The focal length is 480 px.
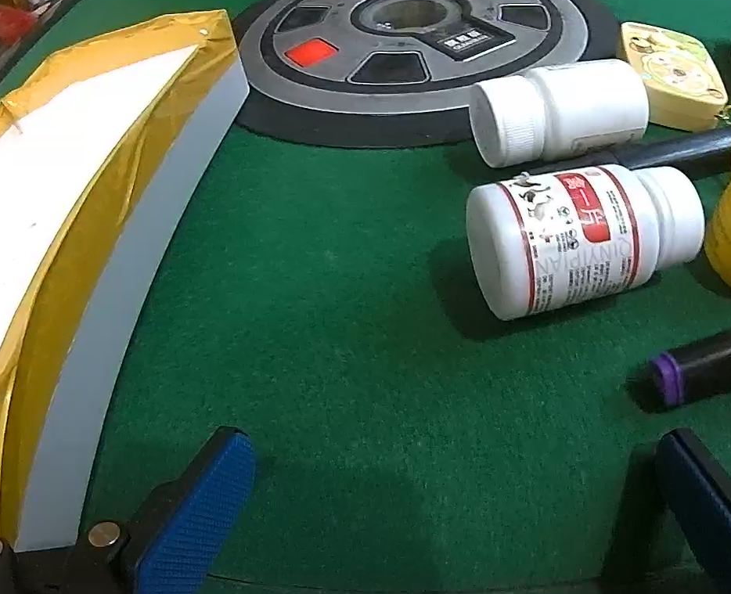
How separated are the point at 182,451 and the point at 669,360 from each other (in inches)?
5.14

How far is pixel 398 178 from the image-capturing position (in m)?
0.164

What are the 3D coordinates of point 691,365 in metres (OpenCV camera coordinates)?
(0.077, 0.017, 0.095)

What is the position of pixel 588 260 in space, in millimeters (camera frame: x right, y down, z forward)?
(53, -9, 106)

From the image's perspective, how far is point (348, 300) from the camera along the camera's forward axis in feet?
0.462

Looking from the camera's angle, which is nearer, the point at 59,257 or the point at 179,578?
the point at 179,578

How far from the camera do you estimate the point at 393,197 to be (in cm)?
16.0

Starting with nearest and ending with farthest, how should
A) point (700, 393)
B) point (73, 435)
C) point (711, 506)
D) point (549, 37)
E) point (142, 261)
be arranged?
1. point (711, 506)
2. point (700, 393)
3. point (73, 435)
4. point (142, 261)
5. point (549, 37)

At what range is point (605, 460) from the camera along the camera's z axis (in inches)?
4.09

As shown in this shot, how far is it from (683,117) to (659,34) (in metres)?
0.055

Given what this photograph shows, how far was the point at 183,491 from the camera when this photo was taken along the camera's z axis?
0.286 ft

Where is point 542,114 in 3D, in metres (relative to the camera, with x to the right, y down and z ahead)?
(0.053, -0.057, 0.134)

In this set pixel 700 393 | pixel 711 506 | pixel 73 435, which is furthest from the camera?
pixel 73 435

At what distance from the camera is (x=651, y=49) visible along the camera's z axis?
16.4cm

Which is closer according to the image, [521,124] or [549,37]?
[521,124]

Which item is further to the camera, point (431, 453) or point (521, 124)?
point (521, 124)

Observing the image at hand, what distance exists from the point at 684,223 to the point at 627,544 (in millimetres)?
85

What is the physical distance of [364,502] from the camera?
0.360 ft

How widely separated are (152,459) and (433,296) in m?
0.095

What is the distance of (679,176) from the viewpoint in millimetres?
110

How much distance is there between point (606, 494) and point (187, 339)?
126 millimetres

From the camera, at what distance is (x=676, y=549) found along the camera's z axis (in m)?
0.087

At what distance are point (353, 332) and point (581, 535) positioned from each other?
81 millimetres
